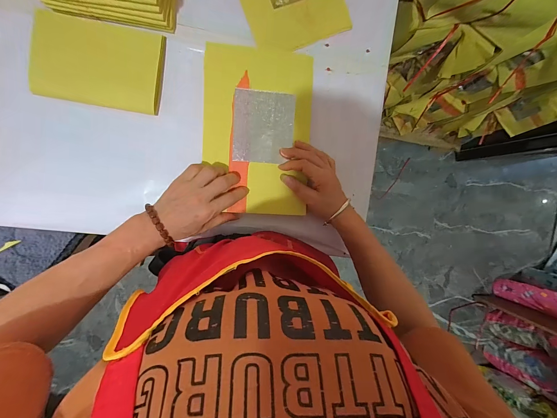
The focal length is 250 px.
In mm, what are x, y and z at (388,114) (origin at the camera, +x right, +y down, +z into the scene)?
(455, -392, 1043)

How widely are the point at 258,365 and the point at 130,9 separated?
443 mm

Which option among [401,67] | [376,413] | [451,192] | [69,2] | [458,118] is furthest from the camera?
[451,192]

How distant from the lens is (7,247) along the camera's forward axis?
0.520 m

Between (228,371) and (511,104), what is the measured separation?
119.5cm

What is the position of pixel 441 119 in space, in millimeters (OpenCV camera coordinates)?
(672, -368, 1035)

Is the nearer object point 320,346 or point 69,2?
point 320,346

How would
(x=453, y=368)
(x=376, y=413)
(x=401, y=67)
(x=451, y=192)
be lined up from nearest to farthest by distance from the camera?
(x=376, y=413) → (x=453, y=368) → (x=401, y=67) → (x=451, y=192)

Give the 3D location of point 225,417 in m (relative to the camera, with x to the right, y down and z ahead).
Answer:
(-0.026, 0.101, 0.122)

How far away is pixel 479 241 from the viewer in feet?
4.763

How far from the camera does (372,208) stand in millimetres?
1466

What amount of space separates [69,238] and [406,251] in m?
1.521

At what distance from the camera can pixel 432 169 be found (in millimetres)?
1422

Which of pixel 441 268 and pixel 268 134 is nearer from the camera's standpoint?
pixel 268 134

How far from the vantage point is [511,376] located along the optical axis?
1443 millimetres

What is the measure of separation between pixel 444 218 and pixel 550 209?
2.302ft

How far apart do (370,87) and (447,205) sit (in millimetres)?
1338

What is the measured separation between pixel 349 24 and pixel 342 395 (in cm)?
48.8

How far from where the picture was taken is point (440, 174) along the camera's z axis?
144.8cm

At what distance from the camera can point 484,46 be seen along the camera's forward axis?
57.4cm

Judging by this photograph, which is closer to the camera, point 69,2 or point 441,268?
point 69,2

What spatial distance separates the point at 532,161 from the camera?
1.484 meters

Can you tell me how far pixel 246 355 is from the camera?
0.457 ft
